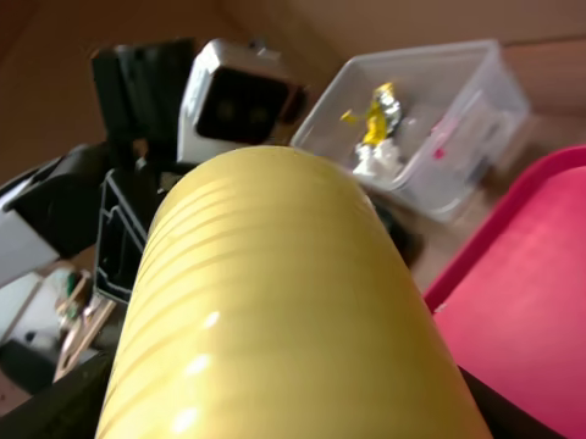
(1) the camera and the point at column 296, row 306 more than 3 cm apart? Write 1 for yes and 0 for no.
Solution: 1
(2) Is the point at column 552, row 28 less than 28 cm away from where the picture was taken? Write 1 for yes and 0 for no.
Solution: 0
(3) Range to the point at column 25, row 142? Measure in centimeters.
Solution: ~83.9 cm
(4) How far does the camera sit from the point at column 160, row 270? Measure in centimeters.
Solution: ~8.1 cm
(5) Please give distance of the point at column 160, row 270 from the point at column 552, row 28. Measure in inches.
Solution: ~21.8 in
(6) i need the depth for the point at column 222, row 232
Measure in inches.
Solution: ~3.1 in
